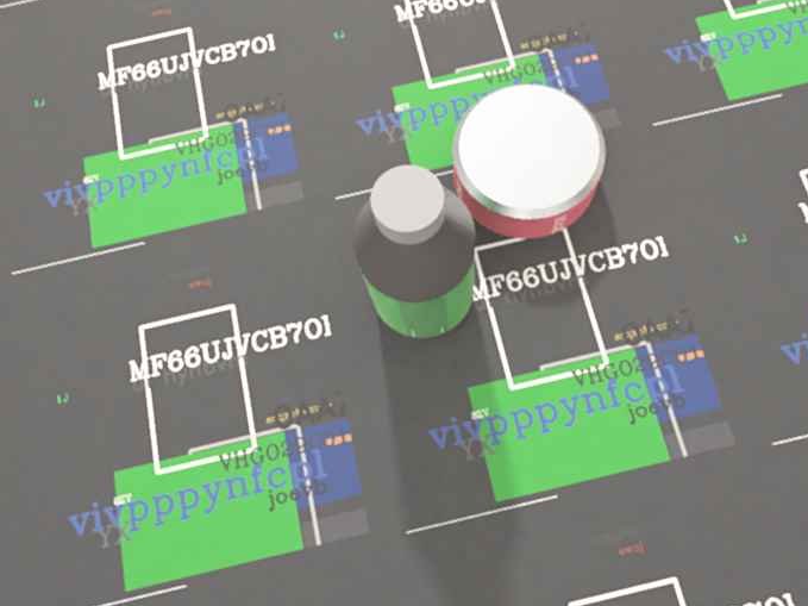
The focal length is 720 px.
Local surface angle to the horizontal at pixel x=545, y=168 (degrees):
0
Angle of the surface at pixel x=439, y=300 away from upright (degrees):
0
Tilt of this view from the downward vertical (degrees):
19
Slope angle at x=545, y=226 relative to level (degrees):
90
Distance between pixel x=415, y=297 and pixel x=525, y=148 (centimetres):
13
